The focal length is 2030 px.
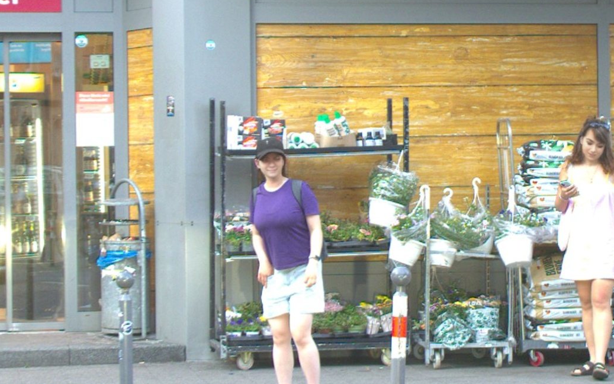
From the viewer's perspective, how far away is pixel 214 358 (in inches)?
578

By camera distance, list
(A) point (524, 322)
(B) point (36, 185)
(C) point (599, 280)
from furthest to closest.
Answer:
(B) point (36, 185)
(A) point (524, 322)
(C) point (599, 280)

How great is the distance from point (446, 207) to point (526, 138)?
769 mm

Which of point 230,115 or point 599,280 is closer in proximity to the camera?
point 599,280

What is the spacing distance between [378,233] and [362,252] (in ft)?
0.71

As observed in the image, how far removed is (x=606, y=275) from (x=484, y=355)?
67.5 inches

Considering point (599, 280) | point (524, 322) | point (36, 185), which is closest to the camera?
point (599, 280)

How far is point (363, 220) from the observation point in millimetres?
14862

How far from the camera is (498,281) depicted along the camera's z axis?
49.5 feet

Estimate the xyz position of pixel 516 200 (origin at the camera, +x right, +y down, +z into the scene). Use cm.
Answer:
(155, 6, 1511)

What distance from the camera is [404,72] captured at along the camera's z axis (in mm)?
14966

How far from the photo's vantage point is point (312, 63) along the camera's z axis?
14851mm

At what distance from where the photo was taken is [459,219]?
46.6ft

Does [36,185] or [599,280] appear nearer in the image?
[599,280]

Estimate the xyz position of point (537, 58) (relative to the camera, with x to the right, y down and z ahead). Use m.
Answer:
(1.72, -0.99, 15.12)

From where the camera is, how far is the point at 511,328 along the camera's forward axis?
14.2 m

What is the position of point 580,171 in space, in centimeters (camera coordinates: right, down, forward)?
(184, -14, 1371)

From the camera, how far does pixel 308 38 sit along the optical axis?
1488 centimetres

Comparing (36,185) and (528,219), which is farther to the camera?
(36,185)

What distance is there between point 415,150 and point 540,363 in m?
1.77

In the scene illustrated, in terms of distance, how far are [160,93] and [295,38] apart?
4.28ft

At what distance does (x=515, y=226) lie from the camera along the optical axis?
14.0m

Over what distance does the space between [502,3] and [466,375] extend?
2.96 m
